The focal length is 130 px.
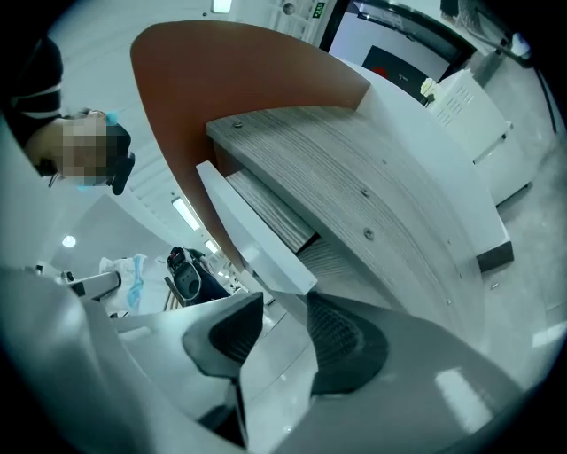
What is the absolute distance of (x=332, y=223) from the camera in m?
0.073

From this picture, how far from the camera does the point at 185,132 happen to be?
84 millimetres

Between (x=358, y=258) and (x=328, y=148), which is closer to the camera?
(x=358, y=258)

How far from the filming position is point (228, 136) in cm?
8.8

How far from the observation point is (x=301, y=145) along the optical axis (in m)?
0.100

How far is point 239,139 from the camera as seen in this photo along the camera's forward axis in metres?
0.088

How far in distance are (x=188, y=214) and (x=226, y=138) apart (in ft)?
9.818

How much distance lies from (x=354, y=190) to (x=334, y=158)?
0.035m

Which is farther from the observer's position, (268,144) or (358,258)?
(268,144)

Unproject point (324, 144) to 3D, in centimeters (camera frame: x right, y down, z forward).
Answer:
(3.7, -7.6, 11.0)

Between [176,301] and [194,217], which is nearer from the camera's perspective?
[194,217]

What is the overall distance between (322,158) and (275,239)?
75 millimetres

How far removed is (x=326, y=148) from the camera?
0.107 meters

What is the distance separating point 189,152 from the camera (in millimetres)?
100

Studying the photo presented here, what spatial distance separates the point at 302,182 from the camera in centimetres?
8.2

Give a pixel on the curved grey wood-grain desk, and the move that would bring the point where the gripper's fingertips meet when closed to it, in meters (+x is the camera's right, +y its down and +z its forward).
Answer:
(354, 205), offset (0.055, -0.068, -0.023)

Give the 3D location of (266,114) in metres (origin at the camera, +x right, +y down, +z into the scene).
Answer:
(-0.019, -0.116, 0.114)

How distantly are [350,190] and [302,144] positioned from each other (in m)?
0.055
